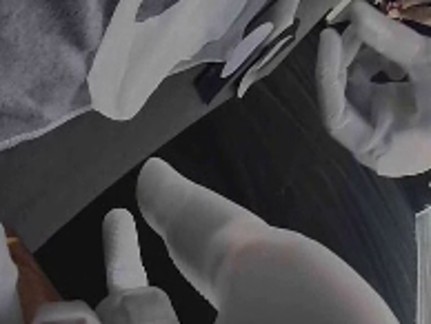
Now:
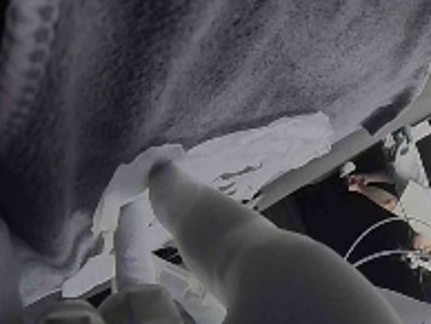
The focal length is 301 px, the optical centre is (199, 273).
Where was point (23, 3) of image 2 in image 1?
moved
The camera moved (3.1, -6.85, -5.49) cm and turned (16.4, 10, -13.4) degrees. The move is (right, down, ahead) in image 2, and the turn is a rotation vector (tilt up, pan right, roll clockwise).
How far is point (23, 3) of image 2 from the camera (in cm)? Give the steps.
Same point in image 1: it moved, so can't triangulate
Depth by eye ~ 2.8 cm
